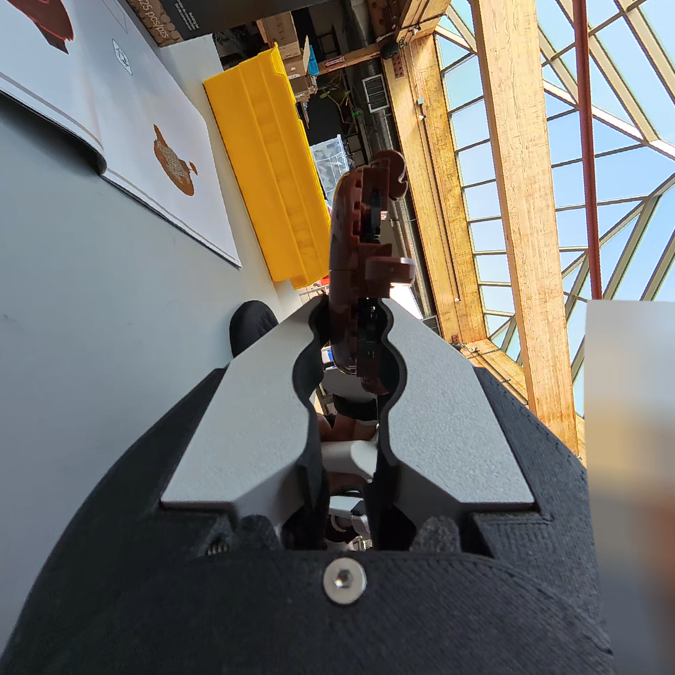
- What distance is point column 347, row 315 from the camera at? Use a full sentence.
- The z-distance from the camera to point column 347, row 315 is 4.8 inches.
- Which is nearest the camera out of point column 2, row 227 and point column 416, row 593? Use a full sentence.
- When point column 2, row 227 and point column 416, row 593 are compared by distance to the camera, the closer is point column 416, row 593.
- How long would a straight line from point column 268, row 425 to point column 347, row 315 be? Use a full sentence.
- The real-world distance between point column 268, row 425 and point column 347, row 315 is approximately 2.0 inches.
